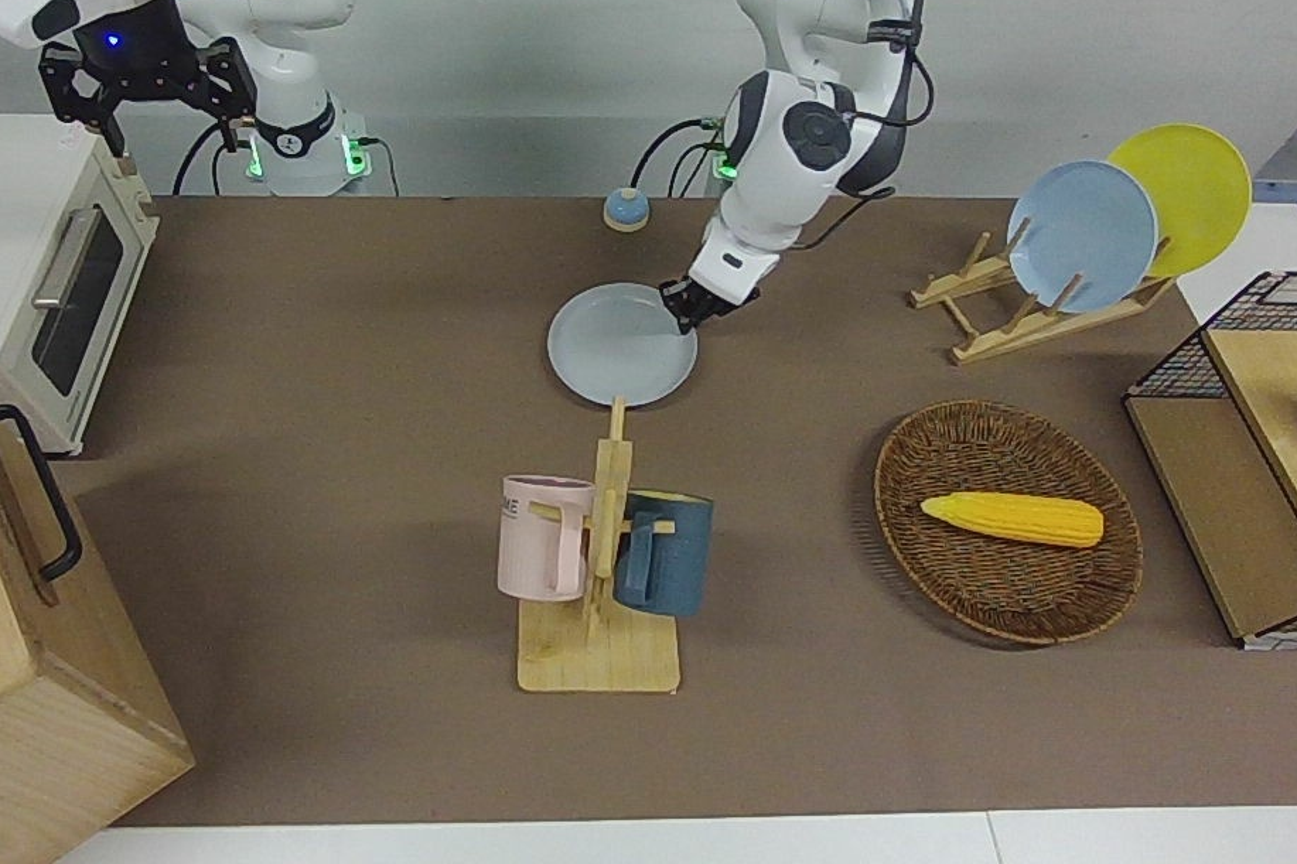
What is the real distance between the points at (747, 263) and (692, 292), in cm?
11.6
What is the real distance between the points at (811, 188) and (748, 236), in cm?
9.0
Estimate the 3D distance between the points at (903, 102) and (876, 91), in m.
0.029
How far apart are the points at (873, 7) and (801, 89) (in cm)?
14.2
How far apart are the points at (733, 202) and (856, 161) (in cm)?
13.3
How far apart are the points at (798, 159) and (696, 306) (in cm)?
27.3
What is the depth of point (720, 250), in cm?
89.3
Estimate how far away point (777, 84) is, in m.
0.863
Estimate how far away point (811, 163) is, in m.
0.792
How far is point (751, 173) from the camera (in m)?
0.840
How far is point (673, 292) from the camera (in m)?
1.003
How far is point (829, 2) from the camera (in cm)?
115.1
